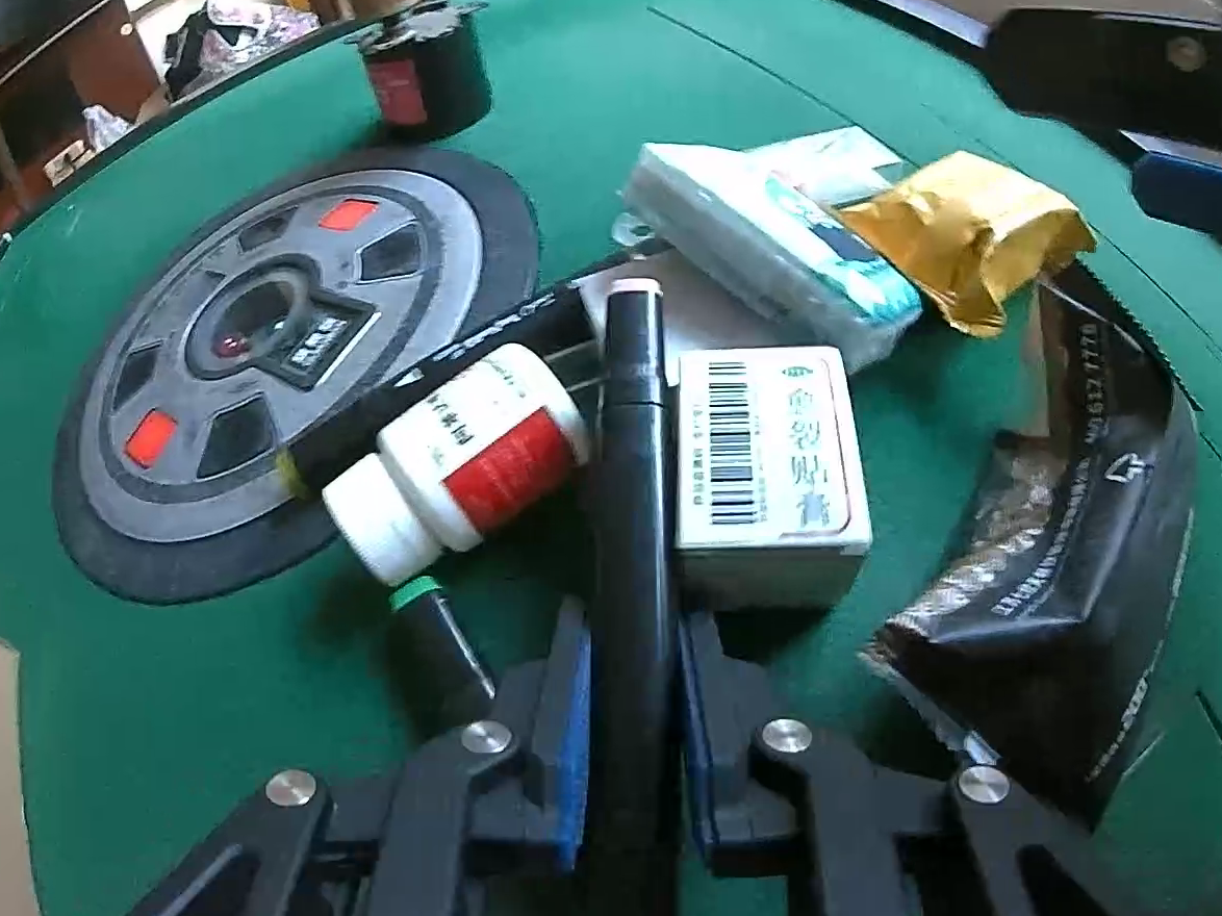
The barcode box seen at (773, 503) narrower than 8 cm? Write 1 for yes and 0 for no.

1

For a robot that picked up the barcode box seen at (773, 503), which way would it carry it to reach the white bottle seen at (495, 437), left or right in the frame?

left

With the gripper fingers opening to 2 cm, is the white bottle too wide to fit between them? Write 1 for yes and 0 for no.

1

